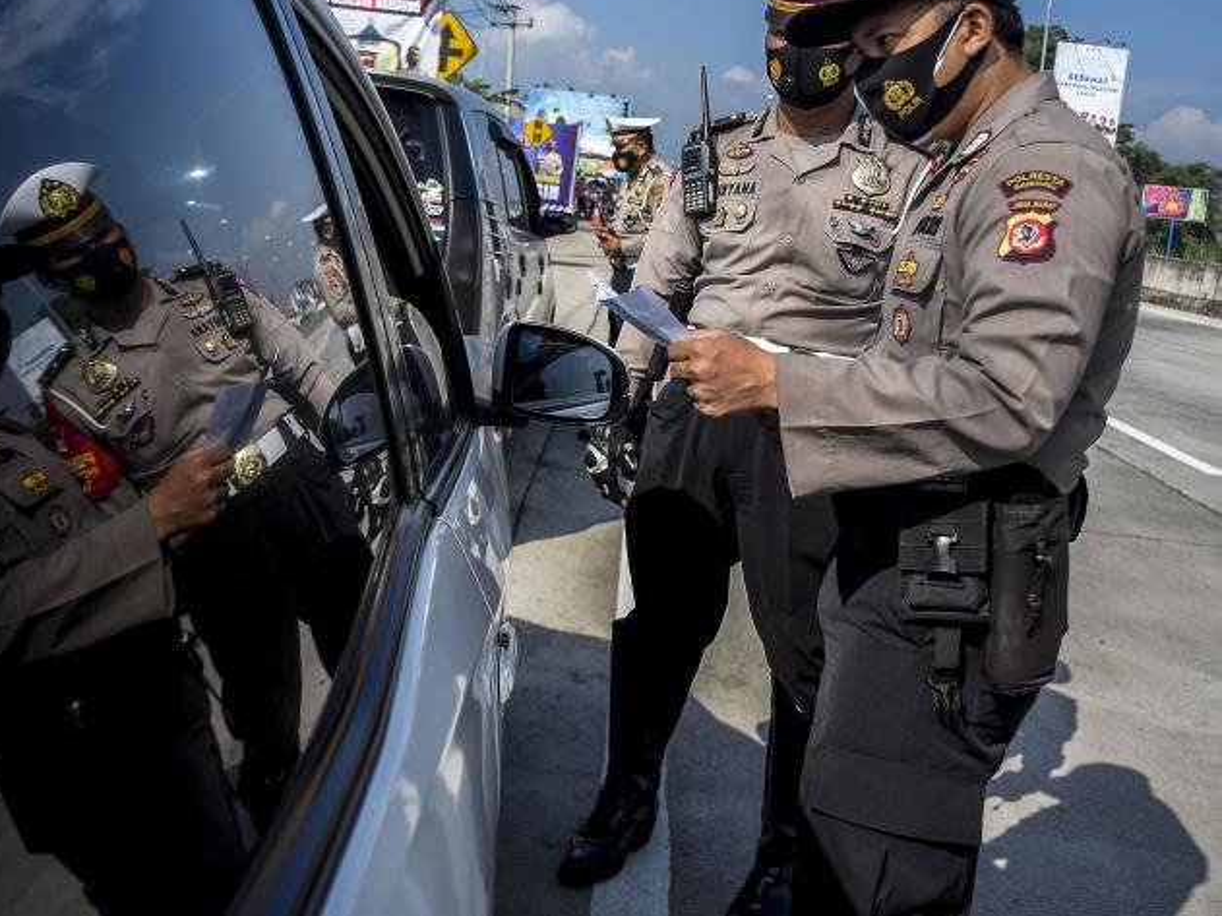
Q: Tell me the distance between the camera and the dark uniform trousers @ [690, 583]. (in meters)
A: ~2.55 metres
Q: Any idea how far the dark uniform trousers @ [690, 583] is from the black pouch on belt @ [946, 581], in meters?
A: ~0.72 metres
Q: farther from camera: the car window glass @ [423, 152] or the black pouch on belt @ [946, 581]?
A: the car window glass
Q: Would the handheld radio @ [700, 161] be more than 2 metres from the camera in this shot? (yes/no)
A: yes
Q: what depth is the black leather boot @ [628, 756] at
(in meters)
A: ~2.61 metres
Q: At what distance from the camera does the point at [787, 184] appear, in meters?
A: ~2.57 metres
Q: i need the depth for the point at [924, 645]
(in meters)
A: ~1.89 metres
